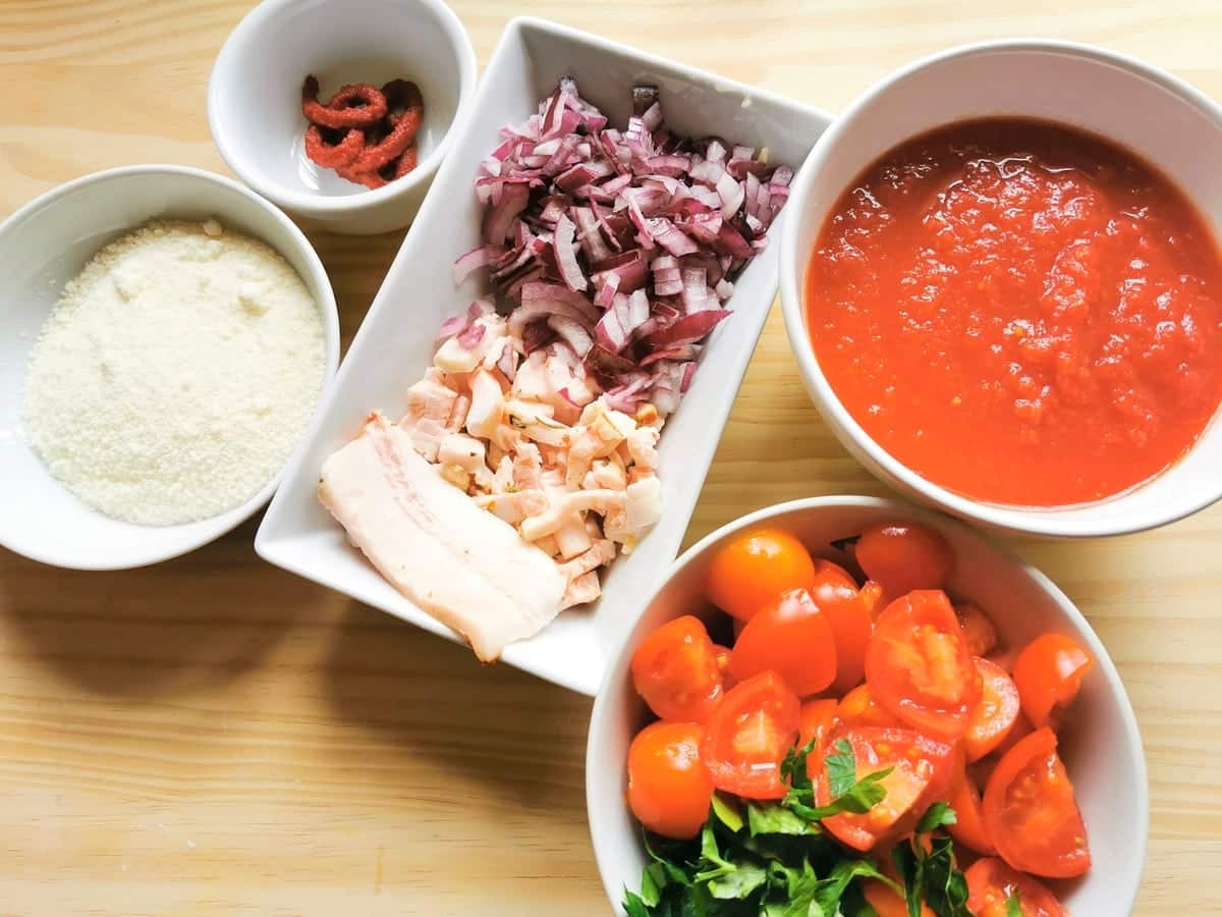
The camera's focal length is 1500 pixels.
Estimate the grated parmesan cheese seen at [175, 374]'s real width, not how big it looks in the image.

~91 mm

What is the length of the white bowl seen at [436, 299] at its widest or tallest, whichever is longer?

~192 mm

Along whichever side is longest, how long is the halved cherry tomato seen at [1037, 811]?

~38 mm

Would you mind estimating how wide the white bowl seen at [436, 299] is?

~114 mm

